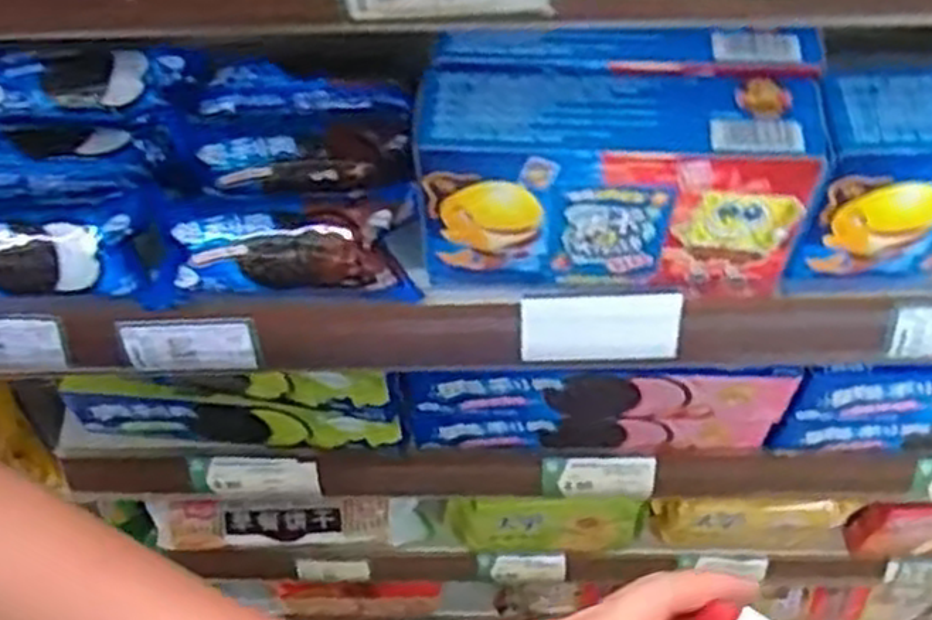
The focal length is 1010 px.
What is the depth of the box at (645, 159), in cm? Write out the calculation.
Edge pixels: (416, 169), (825, 180)
Physical size ≈ 17.2 cm
Apparent size = √((825 - 416)² + (180 - 169)²) = 409 px
Depth = focal length × physical size / apparent size = 1010 × 17.2 / 409 = 42.5 cm
